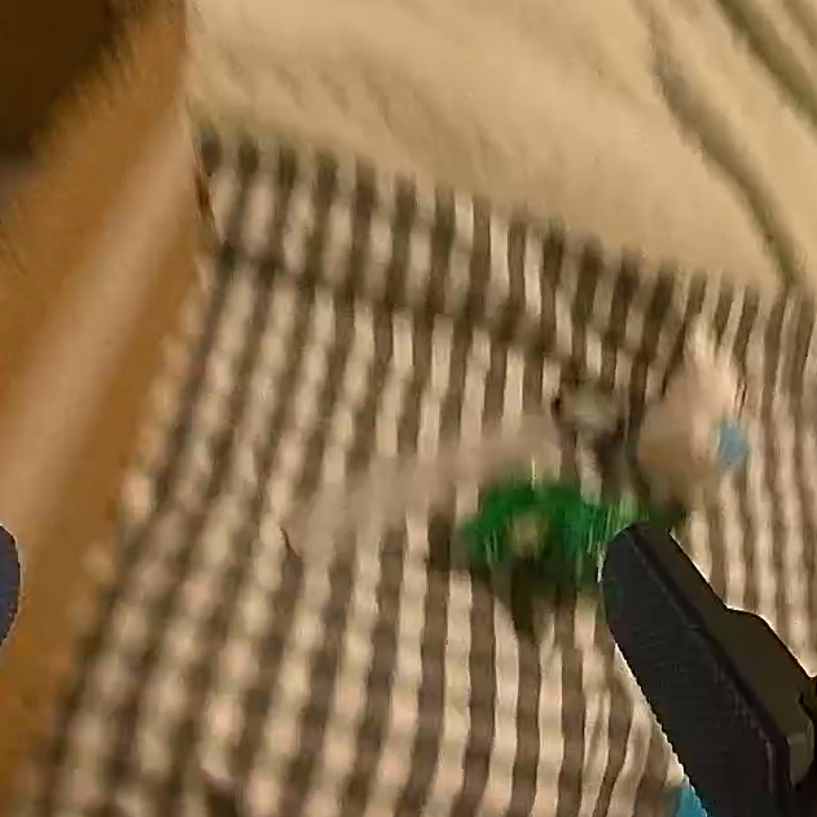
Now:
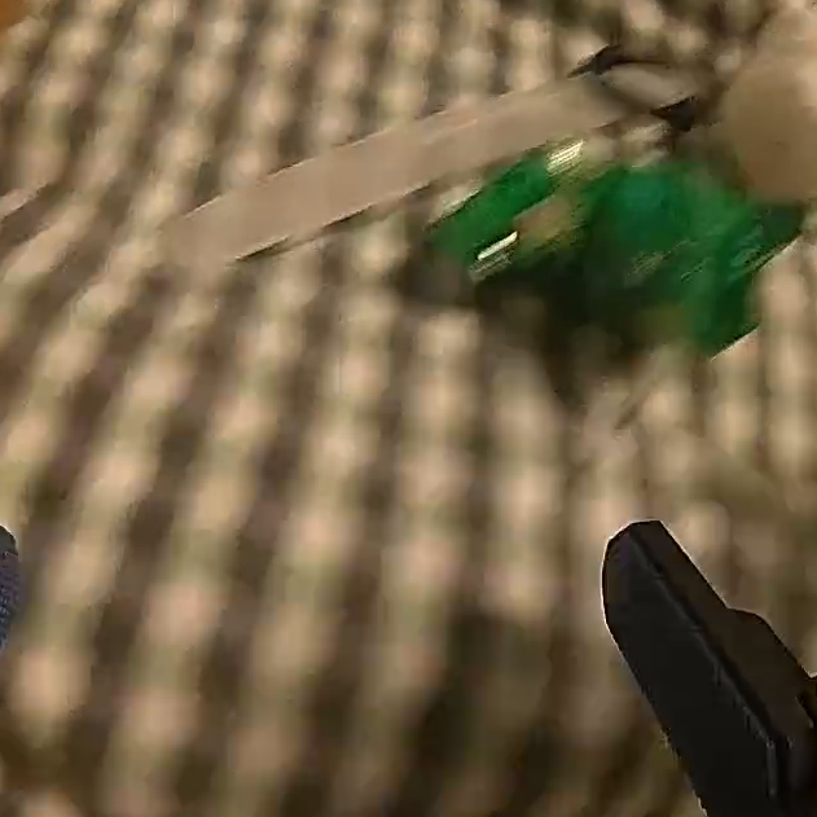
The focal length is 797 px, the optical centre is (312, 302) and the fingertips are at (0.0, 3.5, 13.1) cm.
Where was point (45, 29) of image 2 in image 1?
[195, 359]
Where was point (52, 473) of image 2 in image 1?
[257, 686]
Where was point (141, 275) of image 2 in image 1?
[282, 555]
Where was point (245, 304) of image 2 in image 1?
[346, 577]
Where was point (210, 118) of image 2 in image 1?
[310, 435]
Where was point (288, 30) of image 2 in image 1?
[360, 368]
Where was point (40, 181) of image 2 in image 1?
[202, 480]
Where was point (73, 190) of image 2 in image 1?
[226, 489]
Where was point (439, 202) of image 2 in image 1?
[458, 503]
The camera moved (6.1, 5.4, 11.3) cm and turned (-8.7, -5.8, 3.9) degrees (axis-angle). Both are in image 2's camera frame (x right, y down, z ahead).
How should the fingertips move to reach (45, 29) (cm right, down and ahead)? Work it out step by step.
Same point in image 1: (195, 359)
Lens distortion: too large to triangulate
Depth by eye ≈ 21.0 cm
Right of the camera ≈ -7.7 cm
Down from the camera ≈ -7.9 cm
Offset = (right, down, depth) - fingertips = (-7.7, -7.9, 21.0) - (0.0, 3.5, 13.1) = (-7.7, -11.4, 7.9) cm
Is that point where the fingertips would close? no
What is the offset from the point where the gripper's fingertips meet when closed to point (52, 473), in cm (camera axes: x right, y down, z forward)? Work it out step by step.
Same point in image 1: (257, 686)
Lens distortion: significant, but it mostly cancels in the depth
Without the rotation = (257, 686) rotated by (8.7, 5.8, -3.9) degrees = (359, 546)
Shift in x = 359 - 52 = 307 px
Pixels from centre = 359 - 312 = 47 px
Depth = (focal length * move right - pixels from centre * move ahead) / shift = (797 * 6.1 - 47 * 11.3) / 307 = (4861.7 - 531.1) / 307 = 4330.6 / 307 = 14.1 cm
Right of the camera ≈ -4.9 cm
Down from the camera ≈ 3.2 cm
Offset = (right, down, depth) - fingertips = (-4.9, 3.2, 14.1) - (0.0, 3.5, 13.1) = (-4.9, -0.3, 1.0) cm
Is that point where the fingertips would close? maybe
